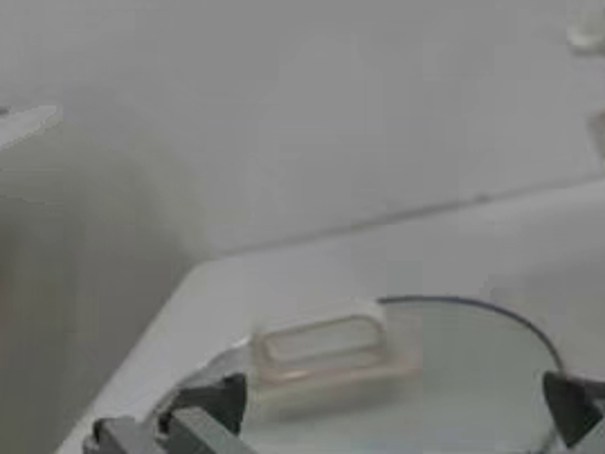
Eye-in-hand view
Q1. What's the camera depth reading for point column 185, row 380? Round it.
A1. Point column 185, row 380 sits about 58 centimetres away.

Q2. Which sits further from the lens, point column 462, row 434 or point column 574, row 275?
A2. Point column 574, row 275 lies farther out.

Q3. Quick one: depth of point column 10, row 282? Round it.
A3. It's 91 centimetres away.

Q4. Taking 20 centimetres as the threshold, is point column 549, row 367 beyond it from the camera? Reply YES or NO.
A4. YES

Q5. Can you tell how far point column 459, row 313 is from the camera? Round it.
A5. Close to 55 centimetres.

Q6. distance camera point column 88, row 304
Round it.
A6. 90 centimetres.

